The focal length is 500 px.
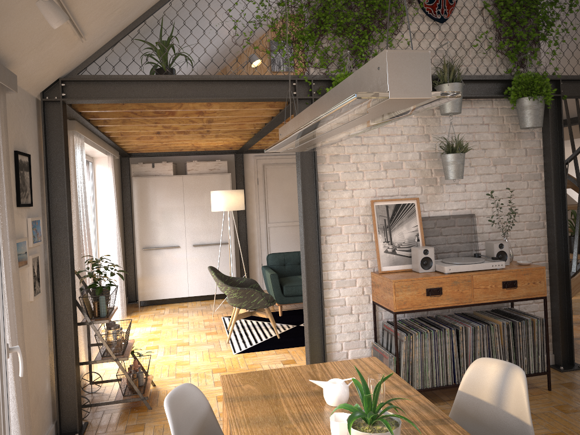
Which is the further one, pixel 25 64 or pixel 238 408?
pixel 25 64

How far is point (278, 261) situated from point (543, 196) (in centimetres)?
382

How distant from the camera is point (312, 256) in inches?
154

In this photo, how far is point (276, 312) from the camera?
6923 mm

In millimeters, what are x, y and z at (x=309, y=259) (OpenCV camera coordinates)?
(152, 496, 3915)

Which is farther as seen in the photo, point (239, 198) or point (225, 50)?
point (225, 50)

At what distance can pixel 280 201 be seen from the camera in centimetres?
873

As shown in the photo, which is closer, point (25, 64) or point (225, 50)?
point (25, 64)

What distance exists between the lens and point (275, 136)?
6.60 m

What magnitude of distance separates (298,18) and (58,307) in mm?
2743

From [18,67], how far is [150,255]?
512 centimetres

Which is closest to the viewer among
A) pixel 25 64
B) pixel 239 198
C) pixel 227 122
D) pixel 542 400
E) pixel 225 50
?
pixel 25 64

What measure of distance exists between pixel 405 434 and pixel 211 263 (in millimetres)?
6368

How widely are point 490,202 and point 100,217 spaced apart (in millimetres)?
5072

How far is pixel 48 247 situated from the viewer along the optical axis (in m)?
3.47

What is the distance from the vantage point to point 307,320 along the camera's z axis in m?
3.85

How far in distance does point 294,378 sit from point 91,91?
2.49 meters

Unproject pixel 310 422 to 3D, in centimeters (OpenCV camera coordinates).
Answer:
(8, 85, 188)

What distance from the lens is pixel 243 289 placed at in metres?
5.49

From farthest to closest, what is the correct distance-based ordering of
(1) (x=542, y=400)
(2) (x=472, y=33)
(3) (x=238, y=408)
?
(2) (x=472, y=33)
(1) (x=542, y=400)
(3) (x=238, y=408)

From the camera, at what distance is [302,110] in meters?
3.91

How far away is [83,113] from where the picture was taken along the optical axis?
446 centimetres

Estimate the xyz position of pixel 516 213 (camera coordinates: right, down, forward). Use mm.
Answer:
(1895, 143, 4203)
